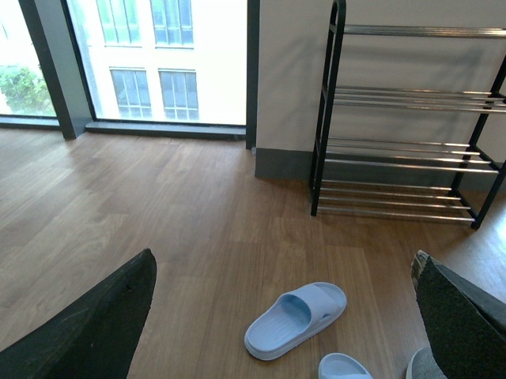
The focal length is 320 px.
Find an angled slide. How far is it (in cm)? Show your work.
Position in the image: (296, 320)
Edge pixels: (280, 296), (306, 338)
Size in the image = sqrt((306 - 280)^2 + (338 - 296)^2) = 49 px
Real size: about 9.7 cm
Depth = focal length * real size / size in the image = 320 * 9.7 / 49 = 63.3 cm
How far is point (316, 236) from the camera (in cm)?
88.8
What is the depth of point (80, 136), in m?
1.512
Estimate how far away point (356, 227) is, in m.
0.921
